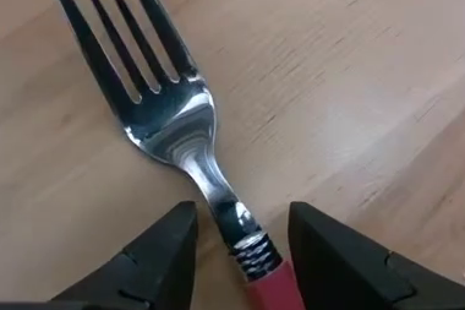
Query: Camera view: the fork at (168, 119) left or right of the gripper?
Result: left
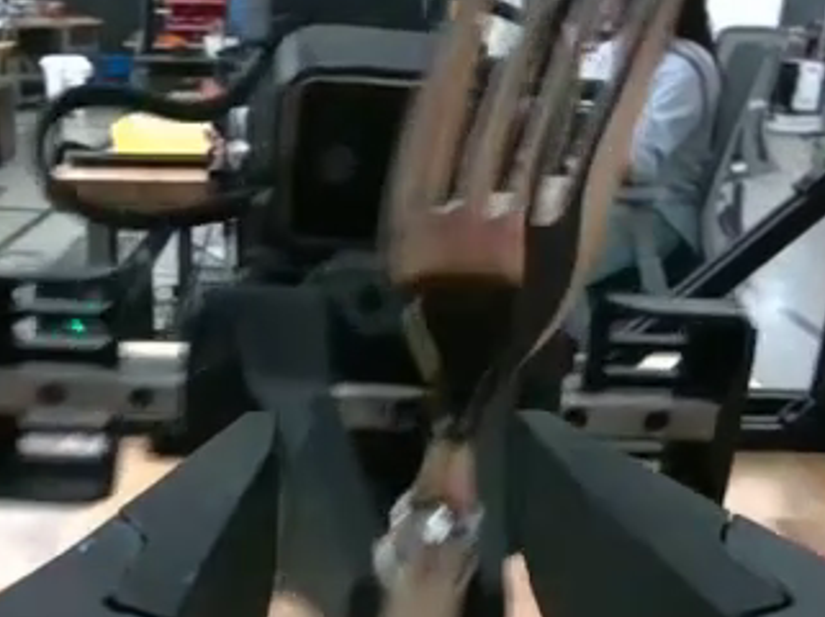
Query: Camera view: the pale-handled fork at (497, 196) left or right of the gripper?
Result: right
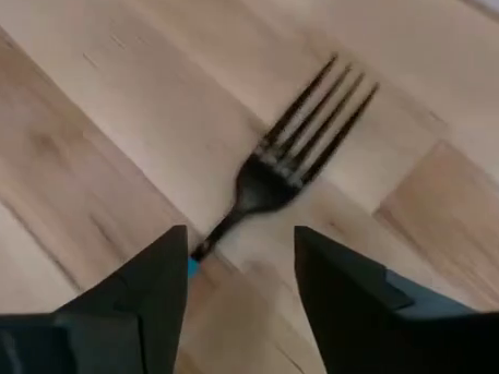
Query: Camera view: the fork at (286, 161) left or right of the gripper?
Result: right
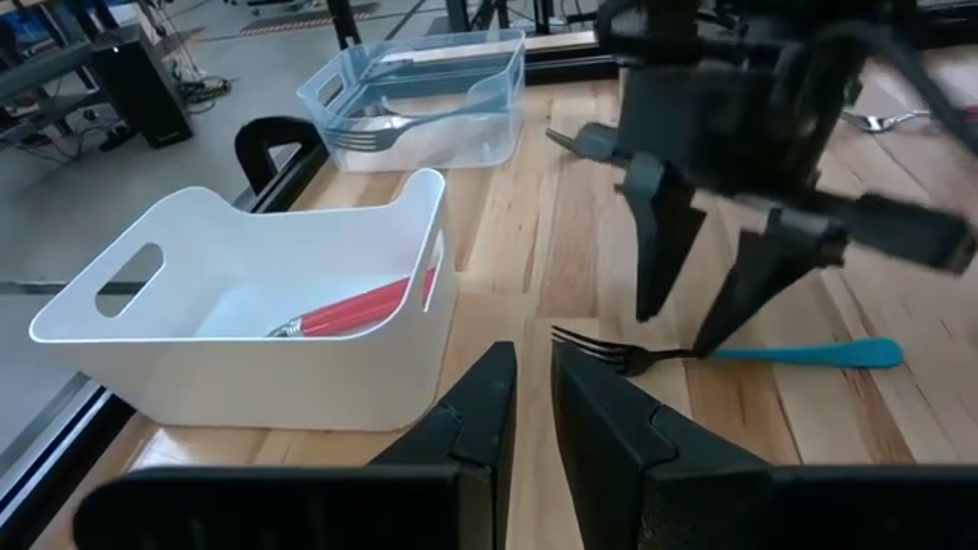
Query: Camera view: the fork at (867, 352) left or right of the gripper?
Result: right
